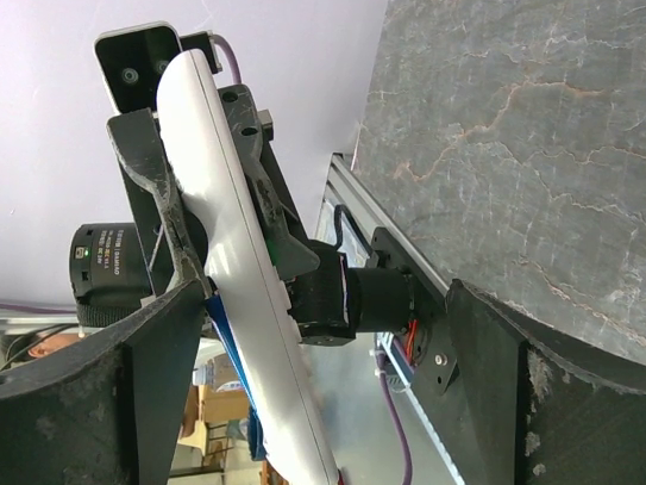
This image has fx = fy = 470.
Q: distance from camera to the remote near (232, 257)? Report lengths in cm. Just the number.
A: 13.7
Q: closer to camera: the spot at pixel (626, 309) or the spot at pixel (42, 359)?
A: spot at pixel (42, 359)
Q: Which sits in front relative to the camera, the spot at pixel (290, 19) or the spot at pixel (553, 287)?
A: spot at pixel (553, 287)
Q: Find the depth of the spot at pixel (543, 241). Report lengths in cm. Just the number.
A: 30.8
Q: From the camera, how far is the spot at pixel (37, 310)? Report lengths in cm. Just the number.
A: 72.6
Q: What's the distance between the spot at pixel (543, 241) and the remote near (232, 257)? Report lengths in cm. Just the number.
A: 24.4
